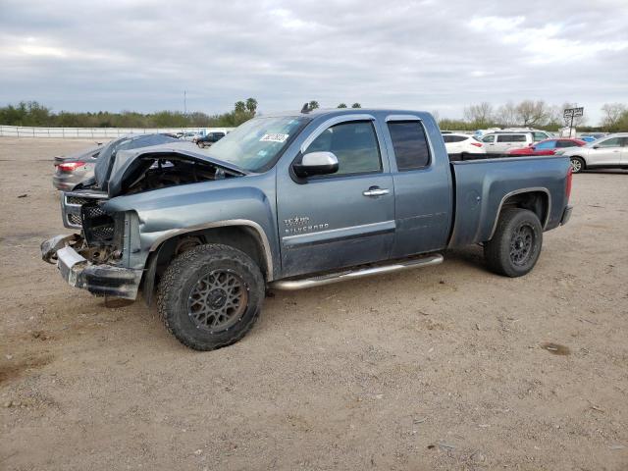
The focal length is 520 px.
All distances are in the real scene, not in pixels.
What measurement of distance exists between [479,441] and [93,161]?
10.8 metres

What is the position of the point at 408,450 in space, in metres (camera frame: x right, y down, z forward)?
(0.52, 1.18, 2.84)

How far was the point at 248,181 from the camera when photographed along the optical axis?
407 cm

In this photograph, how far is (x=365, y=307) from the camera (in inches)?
196

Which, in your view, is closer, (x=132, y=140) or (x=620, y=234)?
(x=132, y=140)

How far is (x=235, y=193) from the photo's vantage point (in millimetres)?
3975

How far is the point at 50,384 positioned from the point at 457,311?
3.45 metres

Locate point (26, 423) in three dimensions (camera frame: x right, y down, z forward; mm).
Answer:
(-1726, 1126, 3100)

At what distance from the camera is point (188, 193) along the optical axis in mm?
3842

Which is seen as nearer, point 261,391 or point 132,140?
point 261,391

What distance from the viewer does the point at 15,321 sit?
15.1 feet

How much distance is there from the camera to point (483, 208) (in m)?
5.35

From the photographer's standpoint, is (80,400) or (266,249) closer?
(80,400)

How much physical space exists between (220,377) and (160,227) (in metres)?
1.15

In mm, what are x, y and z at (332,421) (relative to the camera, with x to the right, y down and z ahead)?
(110, 1122, 3121)

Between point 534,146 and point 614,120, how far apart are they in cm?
4933

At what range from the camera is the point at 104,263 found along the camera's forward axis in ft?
13.1

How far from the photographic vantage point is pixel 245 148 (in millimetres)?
4723

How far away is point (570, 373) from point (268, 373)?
7.08 ft

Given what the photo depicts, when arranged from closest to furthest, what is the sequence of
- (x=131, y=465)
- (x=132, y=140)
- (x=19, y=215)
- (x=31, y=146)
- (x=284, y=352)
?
(x=131, y=465) → (x=284, y=352) → (x=132, y=140) → (x=19, y=215) → (x=31, y=146)

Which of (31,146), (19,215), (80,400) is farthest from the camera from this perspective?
(31,146)

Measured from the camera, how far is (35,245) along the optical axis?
7.43m

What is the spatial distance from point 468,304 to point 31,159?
27.3m
